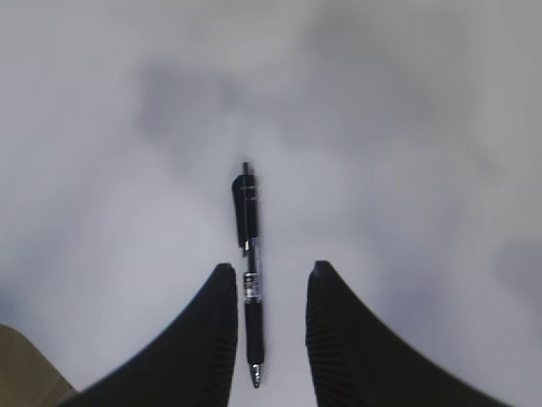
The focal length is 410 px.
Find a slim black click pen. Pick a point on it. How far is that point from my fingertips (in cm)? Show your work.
Where the fingertips would meet: at (268, 274), depth ~ 12.1 cm
Slim black click pen: at (247, 281), depth ~ 27.2 cm
Ahead = object depth - fingertip depth = 27.2 - 12.1 = 15.1 cm
Right of the fingertips ~ -1.5 cm
Down from the fingertips ~ 3.6 cm
Straight-line distance = sqrt(ahead**2 + right**2 + down**2) = sqrt(15.1**2 + (-1.5)**2 + 3.6**2) = 15.6 cm
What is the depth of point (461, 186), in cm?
25.8
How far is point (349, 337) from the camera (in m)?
0.08
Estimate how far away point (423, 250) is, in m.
0.26
